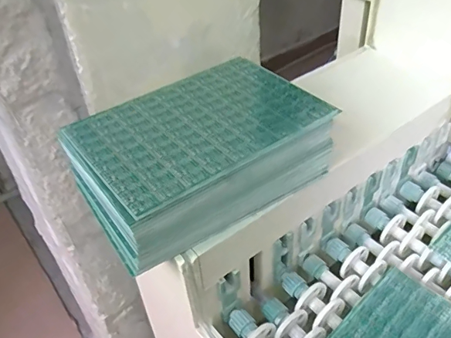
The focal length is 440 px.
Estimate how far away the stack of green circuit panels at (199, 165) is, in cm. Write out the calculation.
Edge pixels: (99, 222), (334, 106)
Physical size ≈ 23.8 cm
Apparent size = √((334 − 99)² + (222 − 106)²) = 262 px
Distance from the camera = focal length × physical size / apparent size = 440 × 23.8 / 262 = 40.0 cm
